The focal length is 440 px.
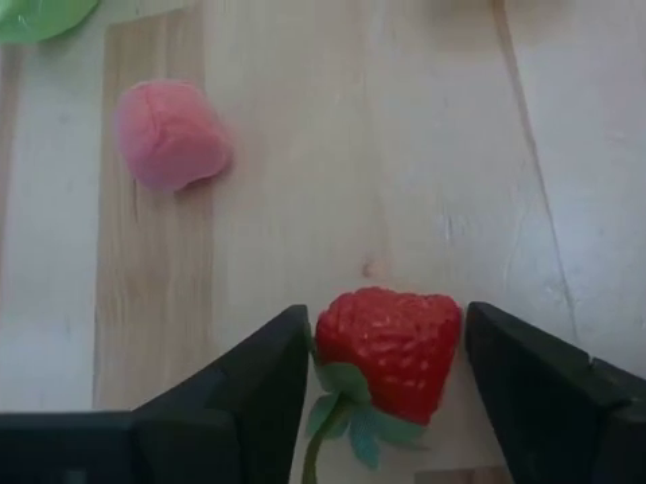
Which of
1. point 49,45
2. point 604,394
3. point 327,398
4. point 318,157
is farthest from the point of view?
point 49,45

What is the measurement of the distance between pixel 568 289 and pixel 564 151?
0.122 ft

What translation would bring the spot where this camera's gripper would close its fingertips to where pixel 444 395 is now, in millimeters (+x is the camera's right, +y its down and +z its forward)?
(14, 19, 0)

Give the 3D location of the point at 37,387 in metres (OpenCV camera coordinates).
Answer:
(-0.086, 0.044, 0.136)

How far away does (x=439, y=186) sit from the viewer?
4.72 inches

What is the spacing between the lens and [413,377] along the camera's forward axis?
0.308ft

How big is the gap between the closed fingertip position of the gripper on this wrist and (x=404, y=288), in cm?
1.2

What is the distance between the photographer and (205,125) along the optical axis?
0.402ft

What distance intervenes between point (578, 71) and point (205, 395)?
12.4cm

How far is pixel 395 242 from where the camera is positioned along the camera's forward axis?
0.12 m

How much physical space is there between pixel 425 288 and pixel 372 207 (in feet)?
0.09

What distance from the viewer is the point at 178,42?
15.2 centimetres

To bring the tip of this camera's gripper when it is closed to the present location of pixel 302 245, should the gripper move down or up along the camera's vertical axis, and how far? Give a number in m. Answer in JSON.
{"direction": "up", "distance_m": 0.018}

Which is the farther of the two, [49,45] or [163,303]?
[49,45]

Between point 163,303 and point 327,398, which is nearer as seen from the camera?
point 327,398

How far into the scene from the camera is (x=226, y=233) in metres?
0.13

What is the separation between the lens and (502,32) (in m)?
0.12

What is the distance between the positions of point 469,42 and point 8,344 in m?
0.17

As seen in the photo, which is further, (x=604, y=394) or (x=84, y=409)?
(x=84, y=409)

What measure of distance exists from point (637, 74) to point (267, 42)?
109 mm

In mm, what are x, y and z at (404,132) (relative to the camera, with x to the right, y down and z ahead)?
(24, -32, 126)

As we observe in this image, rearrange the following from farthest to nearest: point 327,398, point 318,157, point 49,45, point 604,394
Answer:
point 49,45 > point 318,157 > point 327,398 > point 604,394

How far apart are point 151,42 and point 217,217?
71 mm

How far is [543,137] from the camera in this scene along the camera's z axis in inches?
4.56

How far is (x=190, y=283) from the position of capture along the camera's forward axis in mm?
132

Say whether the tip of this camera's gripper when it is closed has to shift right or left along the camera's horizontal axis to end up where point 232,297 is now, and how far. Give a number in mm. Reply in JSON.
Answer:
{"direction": "left", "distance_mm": 43}

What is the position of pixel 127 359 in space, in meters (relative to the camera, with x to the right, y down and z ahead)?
(-0.057, 0.035, 0.131)
